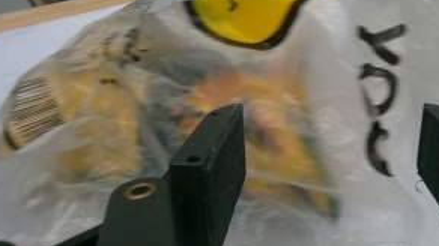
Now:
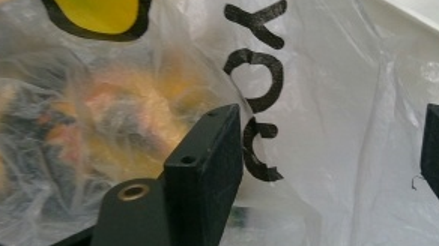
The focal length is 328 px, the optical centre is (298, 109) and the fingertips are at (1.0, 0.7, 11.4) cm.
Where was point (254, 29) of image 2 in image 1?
[375, 47]
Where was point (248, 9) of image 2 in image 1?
[372, 31]
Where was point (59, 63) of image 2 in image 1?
[204, 65]
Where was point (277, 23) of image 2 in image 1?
[395, 43]
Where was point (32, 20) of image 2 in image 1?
[182, 27]
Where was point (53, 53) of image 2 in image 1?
[204, 56]
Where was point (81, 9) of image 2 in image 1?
[222, 21]
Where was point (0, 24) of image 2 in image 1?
[155, 29]
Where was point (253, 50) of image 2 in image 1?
[374, 65]
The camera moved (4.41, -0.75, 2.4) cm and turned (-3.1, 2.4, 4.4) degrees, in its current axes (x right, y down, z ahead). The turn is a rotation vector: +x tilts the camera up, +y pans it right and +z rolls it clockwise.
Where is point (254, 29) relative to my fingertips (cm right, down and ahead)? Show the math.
Same point in image 1: (375, 47)
Lens distortion: small
With the camera's turn undone = (375, 47) rotated by (3.1, -2.4, -4.4) degrees = (356, 24)
Shift in x = 356 - 254 = 102 px
Pixels from centre = 356 - 298 = 58 px
Depth = (focal length * move right - pixels from centre * move ahead) / shift = (328 * 4.41 - 58 * 2.4) / 102 = (1446.48 - 139.2) / 102 = 1307.28 / 102 = 12.8 cm
Right of the camera = (x - centre x) * depth / focal length = (254 - 298) * 12.8 / 328 = -1.7 cm
Down from the camera = (y - centre y) * depth / focal length = (29 - 109) * 12.8 / 328 = -3.1 cm
Offset = (right, down, depth) - fingertips = (-1.7, -3.1, 12.8) - (1.0, 0.7, 11.4) = (-2.7, -3.8, 1.4) cm
Between the fingers? no
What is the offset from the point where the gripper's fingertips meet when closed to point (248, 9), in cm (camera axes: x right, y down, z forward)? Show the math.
Same point in image 1: (372, 31)
Lens distortion: small
With the camera's turn undone = (372, 31) rotated by (3.1, -2.4, -4.4) degrees = (352, 8)
Shift in x = 352 - 248 = 104 px
Pixels from centre = 352 - 298 = 54 px
Depth = (focal length * move right - pixels from centre * move ahead) / shift = (328 * 4.41 - 54 * 2.4) / 104 = (1446.48 - 129.6) / 104 = 1316.88 / 104 = 12.7 cm
Right of the camera = (x - centre x) * depth / focal length = (248 - 298) * 12.7 / 328 = -1.9 cm
Down from the camera = (y - centre y) * depth / focal length = (9 - 109) * 12.7 / 328 = -3.9 cm
Offset = (right, down, depth) - fingertips = (-1.9, -3.9, 12.7) - (1.0, 0.7, 11.4) = (-2.9, -4.6, 1.3) cm
Between the fingers? no
